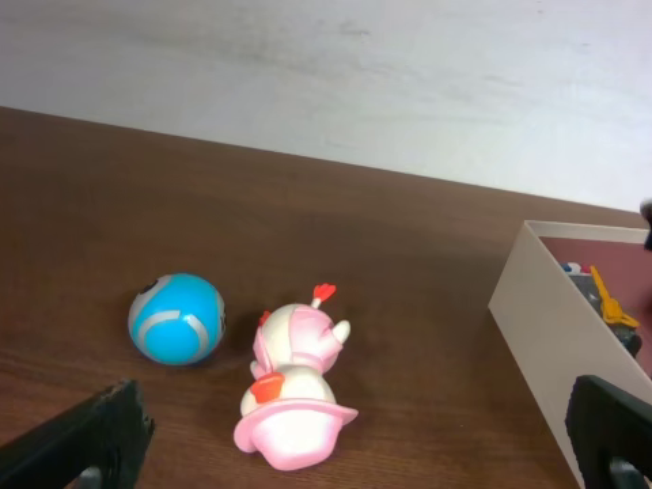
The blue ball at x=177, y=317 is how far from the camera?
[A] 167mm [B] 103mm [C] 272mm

[C]

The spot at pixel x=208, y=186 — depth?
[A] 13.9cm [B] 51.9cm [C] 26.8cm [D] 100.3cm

[B]

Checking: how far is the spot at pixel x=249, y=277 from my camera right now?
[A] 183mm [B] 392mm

[B]

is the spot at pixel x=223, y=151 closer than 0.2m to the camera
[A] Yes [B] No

[B]

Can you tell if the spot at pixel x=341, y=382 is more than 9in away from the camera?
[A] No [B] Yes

[B]

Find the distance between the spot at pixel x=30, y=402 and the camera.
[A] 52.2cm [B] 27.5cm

[B]

